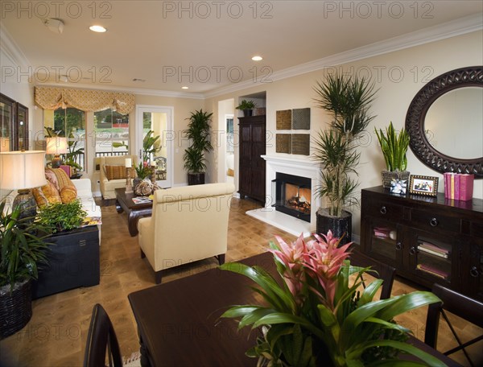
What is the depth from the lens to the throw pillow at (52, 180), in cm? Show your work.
Edge pixels: (46, 168), (58, 190)
Actual size across the line of sight: about 34.8 cm
Size in the image = sqrt((58 - 46)^2 + (190 - 168)^2) = 25 px
Focal length: about 300 px
Depth = focal length * actual size / size in the image = 300 * 34.8 / 25 = 417.6 cm
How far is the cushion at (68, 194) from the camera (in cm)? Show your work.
Edge pixels: (59, 194), (77, 194)
Actual size across the line of sight: about 23.3 cm
Size in the image = 77 - 59 = 18 px
Depth = focal length * actual size / size in the image = 300 * 23.3 / 18 = 388.3 cm
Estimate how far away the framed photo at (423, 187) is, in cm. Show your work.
Edge pixels: (409, 184), (438, 187)
Actual size across the line of sight: about 28.8 cm
Size in the image = sqrt((438 - 409)^2 + (187 - 184)^2) = 29 px
Depth = focal length * actual size / size in the image = 300 * 28.8 / 29 = 297.9 cm
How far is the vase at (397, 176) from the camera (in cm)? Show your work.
Edge pixels: (381, 179), (409, 180)
Actual size across the line of sight: about 29.6 cm
Size in the image = sqrt((409 - 381)^2 + (180 - 179)^2) = 28 px
Depth = focal length * actual size / size in the image = 300 * 29.6 / 28 = 317.1 cm
